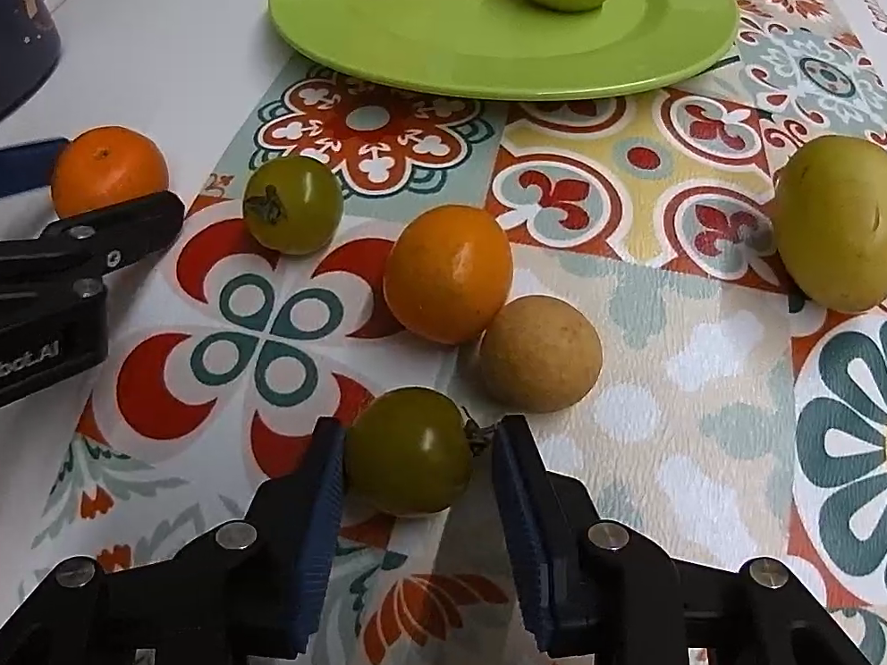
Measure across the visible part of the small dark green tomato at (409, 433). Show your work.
Physical size ≈ 2.7 cm
Edge pixels: (409, 387), (409, 517)
Apparent size = 517 - 387 = 130 px
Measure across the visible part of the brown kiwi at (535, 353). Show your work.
Physical size ≈ 2.8 cm
Edge pixels: (484, 333), (598, 379)
Apparent size = √((598 - 484)² + (379 - 333)²) = 123 px
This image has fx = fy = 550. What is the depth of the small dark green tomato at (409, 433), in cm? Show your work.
Distance from the camera = focal length × physical size / apparent size = 550 × 2.7 / 130 = 11.4 cm
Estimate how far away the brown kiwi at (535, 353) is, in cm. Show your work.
Distance from the camera = focal length × physical size / apparent size = 550 × 2.8 / 123 = 12.5 cm
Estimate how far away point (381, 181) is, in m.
0.177
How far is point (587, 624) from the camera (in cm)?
6.2
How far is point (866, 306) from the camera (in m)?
0.117
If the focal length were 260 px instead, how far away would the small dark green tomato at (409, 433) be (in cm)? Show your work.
Distance from the camera = focal length × physical size / apparent size = 260 × 2.7 / 130 = 5.4 cm
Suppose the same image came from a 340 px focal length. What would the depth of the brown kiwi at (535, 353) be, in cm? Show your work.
Distance from the camera = focal length × physical size / apparent size = 340 × 2.8 / 123 = 7.7 cm
